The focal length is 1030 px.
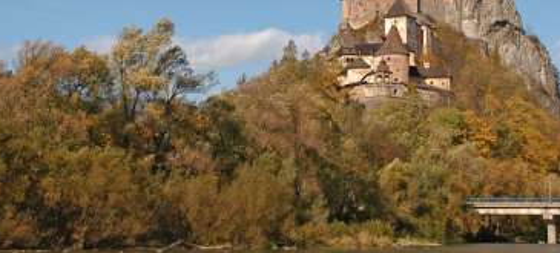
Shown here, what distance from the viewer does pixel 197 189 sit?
5268 centimetres

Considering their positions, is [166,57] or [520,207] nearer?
[166,57]

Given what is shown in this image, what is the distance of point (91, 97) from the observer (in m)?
53.4

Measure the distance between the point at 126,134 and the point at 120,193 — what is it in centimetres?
528

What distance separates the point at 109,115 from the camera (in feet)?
174

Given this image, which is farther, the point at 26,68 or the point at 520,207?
the point at 520,207

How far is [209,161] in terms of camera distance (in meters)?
55.1

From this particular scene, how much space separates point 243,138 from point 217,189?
15.6 ft

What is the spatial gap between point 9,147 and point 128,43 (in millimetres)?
9352

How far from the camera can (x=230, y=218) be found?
176ft

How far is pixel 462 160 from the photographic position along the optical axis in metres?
77.5

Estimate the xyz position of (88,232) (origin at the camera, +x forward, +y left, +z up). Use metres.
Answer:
(49.19, 9.18, -5.07)

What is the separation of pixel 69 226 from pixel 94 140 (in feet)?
18.5

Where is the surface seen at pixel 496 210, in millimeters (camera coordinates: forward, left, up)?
(77091, -15969, -6223)

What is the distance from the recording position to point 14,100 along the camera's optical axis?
50.3 m

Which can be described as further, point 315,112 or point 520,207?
point 520,207

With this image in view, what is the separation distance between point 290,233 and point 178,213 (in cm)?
681

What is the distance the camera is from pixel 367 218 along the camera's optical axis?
213 feet

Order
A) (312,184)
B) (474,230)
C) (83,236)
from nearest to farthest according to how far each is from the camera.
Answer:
(83,236) < (312,184) < (474,230)

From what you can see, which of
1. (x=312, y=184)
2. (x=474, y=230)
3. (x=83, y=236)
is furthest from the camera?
(x=474, y=230)

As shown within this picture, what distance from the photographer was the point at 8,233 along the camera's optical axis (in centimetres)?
4612

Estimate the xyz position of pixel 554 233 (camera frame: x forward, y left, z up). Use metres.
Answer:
(80.54, -21.12, -8.25)

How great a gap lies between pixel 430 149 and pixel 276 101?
55.4ft
